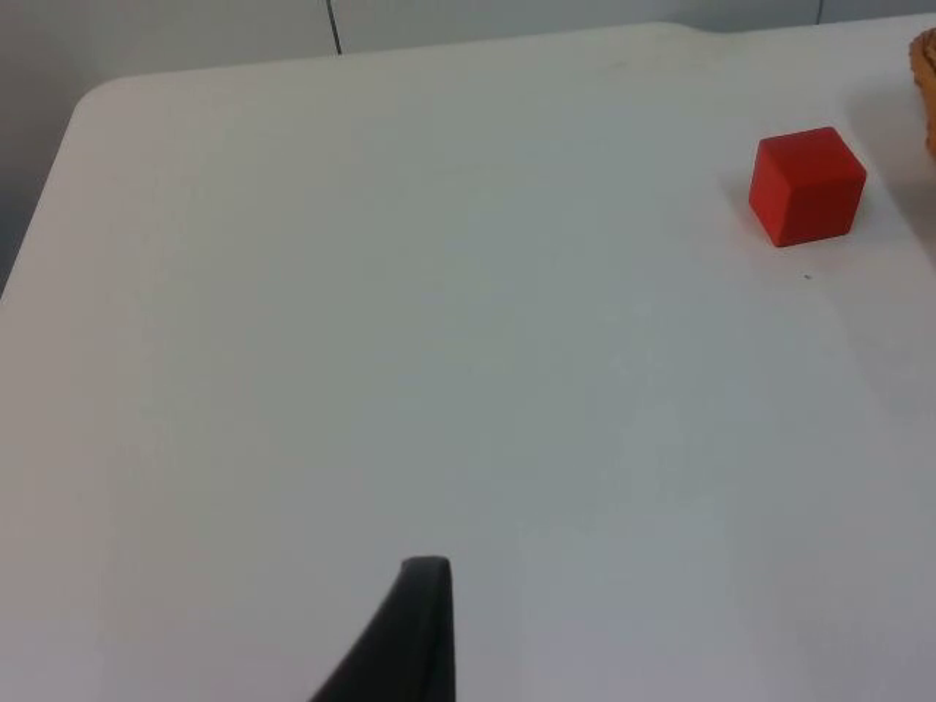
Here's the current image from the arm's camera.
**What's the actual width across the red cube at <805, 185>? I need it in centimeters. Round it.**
7cm

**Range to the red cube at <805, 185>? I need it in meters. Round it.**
0.52m

